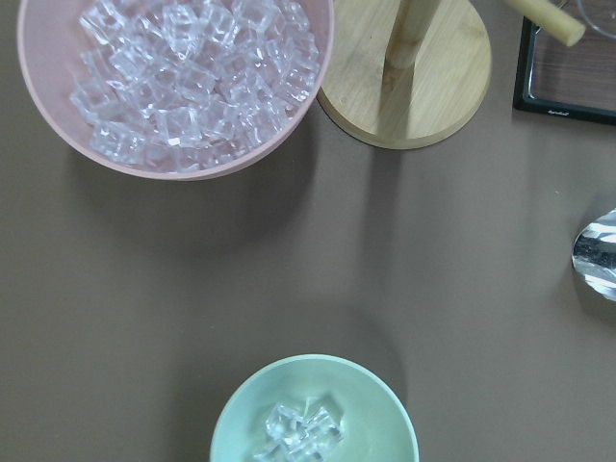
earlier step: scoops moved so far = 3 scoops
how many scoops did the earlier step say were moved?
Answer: the earlier step said 3 scoops were moved.
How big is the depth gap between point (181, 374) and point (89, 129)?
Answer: approx. 5.1 centimetres
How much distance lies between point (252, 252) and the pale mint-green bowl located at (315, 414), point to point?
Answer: approx. 13.4 centimetres
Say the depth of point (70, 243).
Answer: approx. 35.9 centimetres
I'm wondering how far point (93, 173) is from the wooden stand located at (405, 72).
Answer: approx. 26.9 centimetres
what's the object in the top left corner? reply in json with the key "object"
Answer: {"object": "pink bowl full of clear cubes"}
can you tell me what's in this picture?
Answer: it's a view from above of a pink bowl full of clear cubes, a mint-green bowl with just a few of them, a round wooden base with a post, a dark tray-like item and something shiny and silver on a grey-brown surface.
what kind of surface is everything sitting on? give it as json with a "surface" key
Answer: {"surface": "plain grey-brown tabletop"}
